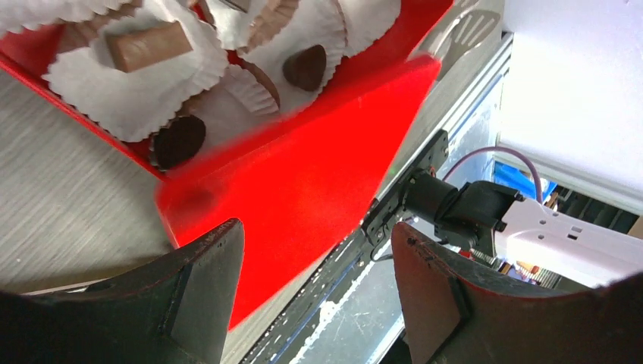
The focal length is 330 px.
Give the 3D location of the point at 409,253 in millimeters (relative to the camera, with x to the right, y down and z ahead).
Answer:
(31, 24, 114)

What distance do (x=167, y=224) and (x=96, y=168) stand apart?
0.252ft

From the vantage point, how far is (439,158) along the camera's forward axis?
52.2 centimetres

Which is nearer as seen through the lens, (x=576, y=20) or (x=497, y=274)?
(x=497, y=274)

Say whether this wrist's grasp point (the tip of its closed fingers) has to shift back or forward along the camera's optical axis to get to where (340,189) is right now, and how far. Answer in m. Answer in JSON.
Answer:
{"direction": "forward", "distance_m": 0.083}

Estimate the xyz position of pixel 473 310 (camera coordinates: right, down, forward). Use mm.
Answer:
(32, 26, 68)

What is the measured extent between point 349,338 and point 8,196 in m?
0.57

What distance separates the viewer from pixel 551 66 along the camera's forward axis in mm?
538

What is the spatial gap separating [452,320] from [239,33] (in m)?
0.19

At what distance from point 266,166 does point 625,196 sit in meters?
0.74

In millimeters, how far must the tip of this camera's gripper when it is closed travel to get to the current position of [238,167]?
46

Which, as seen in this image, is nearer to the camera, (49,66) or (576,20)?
(49,66)

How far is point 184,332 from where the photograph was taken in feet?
0.28

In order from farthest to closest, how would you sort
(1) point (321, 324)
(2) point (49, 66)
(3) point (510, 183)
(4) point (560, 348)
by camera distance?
(3) point (510, 183)
(1) point (321, 324)
(2) point (49, 66)
(4) point (560, 348)

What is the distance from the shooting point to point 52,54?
0.467 feet

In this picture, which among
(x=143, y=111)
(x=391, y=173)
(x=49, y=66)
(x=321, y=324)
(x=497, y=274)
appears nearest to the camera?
(x=497, y=274)

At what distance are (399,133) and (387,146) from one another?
13 millimetres

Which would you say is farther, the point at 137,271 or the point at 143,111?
the point at 143,111

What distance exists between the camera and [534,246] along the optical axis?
34.2 cm

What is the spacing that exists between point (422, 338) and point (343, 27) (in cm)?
22.6

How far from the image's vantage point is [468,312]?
0.229ft

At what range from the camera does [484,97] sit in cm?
56.6

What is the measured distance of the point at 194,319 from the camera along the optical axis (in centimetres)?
9.0

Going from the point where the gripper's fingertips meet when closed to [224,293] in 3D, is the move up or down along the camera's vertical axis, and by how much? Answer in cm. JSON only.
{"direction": "down", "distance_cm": 2.2}

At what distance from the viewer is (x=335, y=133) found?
18.9 centimetres

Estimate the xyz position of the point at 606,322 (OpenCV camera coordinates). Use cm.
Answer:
(3.6, 1.7, 4.0)

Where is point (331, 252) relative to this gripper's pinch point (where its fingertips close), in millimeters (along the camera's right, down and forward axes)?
(16, 71, 278)
